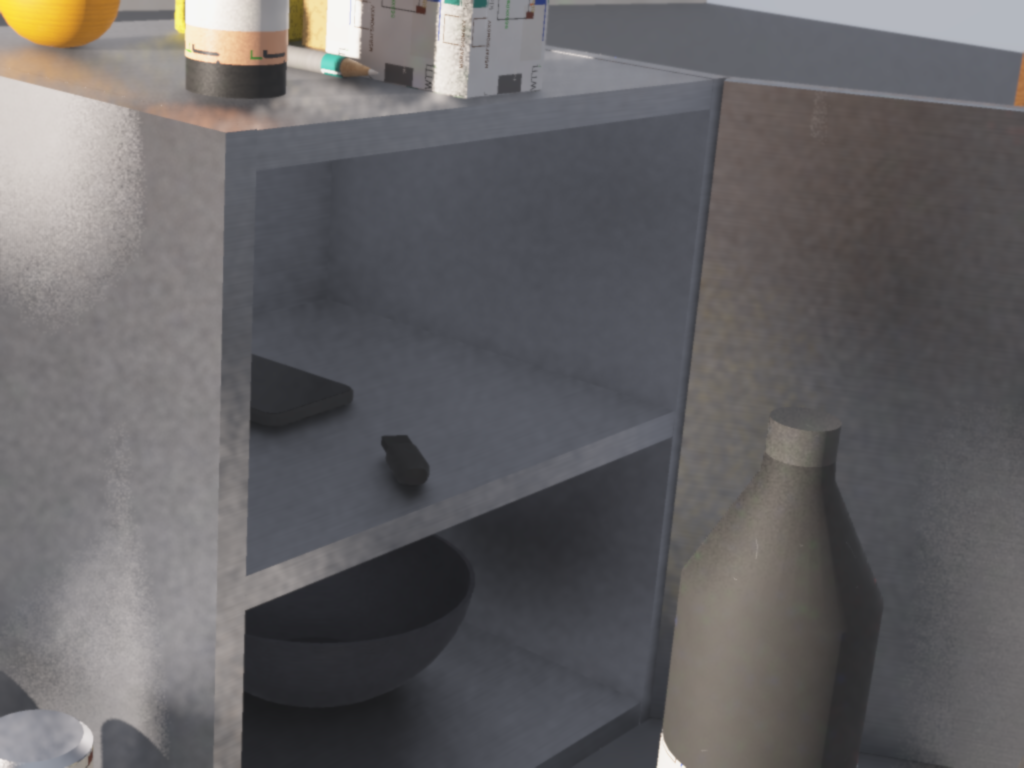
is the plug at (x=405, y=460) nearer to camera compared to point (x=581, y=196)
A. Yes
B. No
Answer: A
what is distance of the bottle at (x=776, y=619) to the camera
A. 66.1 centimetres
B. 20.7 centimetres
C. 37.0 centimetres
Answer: A
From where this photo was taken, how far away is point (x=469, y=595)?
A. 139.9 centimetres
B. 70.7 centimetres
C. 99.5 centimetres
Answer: C
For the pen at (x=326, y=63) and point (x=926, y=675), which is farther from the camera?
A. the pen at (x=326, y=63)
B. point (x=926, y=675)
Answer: B
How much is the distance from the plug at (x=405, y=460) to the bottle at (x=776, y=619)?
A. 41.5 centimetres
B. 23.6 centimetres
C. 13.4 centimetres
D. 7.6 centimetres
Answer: B
